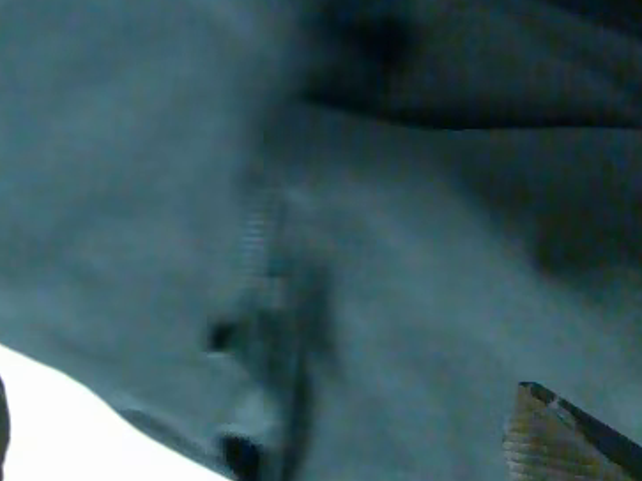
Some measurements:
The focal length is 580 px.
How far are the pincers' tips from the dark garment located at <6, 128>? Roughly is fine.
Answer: 129 millimeters
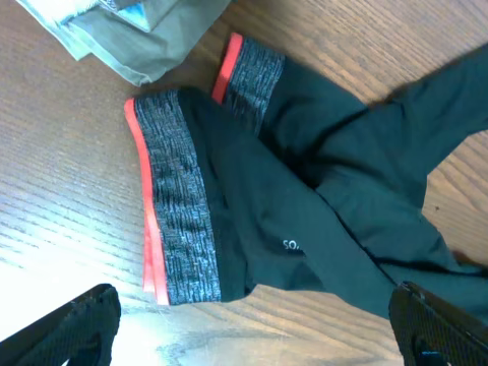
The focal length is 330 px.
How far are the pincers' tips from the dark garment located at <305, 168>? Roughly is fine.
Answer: 188 millimeters
